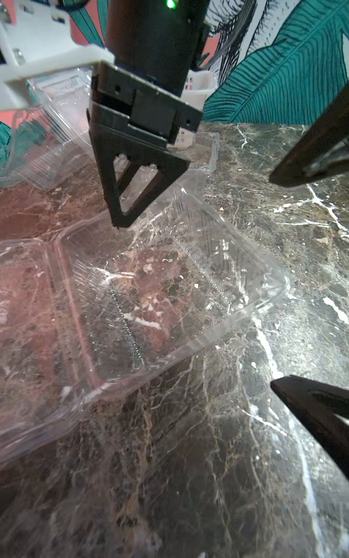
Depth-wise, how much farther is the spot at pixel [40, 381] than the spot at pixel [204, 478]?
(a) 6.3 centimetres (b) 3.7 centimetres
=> b
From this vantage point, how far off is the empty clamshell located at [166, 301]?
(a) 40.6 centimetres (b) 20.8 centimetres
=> b
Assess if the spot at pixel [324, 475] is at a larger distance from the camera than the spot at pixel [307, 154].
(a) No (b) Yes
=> b
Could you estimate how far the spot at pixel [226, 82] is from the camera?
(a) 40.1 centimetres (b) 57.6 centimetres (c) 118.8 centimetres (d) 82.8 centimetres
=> b
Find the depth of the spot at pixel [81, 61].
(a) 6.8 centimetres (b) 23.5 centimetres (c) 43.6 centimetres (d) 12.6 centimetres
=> d
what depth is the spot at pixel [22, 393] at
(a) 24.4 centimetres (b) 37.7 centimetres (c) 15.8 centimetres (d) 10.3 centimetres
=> c
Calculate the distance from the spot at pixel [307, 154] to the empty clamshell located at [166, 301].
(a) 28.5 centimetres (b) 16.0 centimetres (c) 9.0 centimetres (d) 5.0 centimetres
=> b
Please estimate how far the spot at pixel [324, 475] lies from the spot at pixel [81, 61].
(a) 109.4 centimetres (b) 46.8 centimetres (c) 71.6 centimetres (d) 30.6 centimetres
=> d
